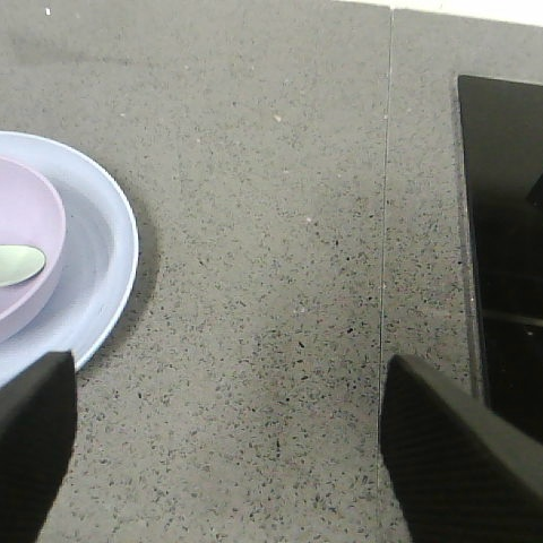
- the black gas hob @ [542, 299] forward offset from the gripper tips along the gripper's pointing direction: 23 centimetres
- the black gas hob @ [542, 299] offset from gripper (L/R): 20 centimetres to the right
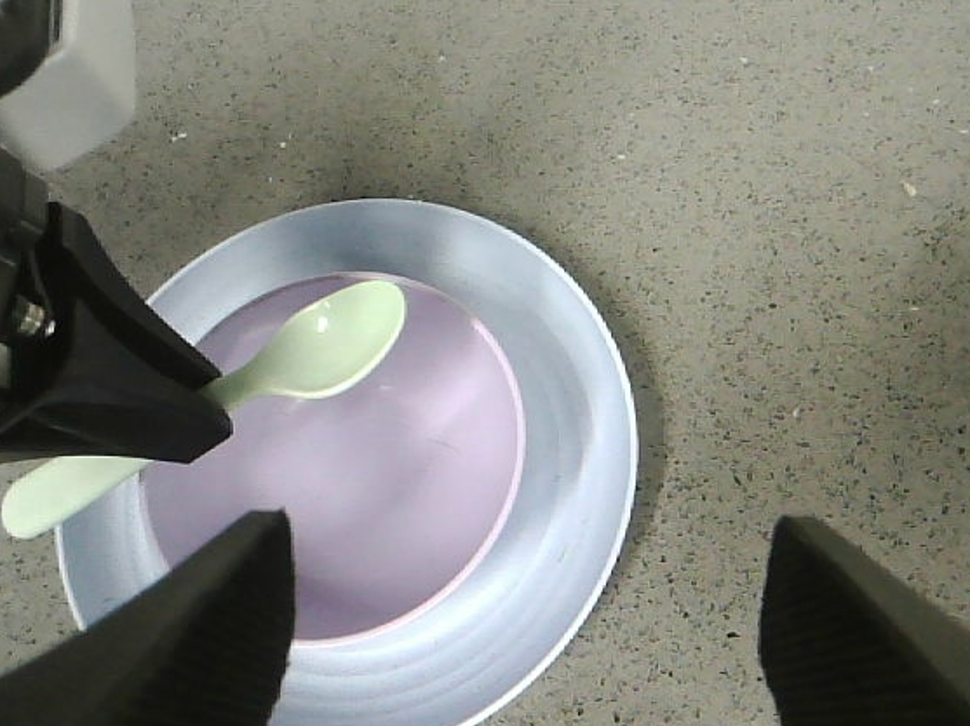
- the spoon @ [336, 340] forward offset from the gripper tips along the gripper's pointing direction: 16 centimetres
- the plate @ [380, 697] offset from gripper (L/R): 5 centimetres to the left
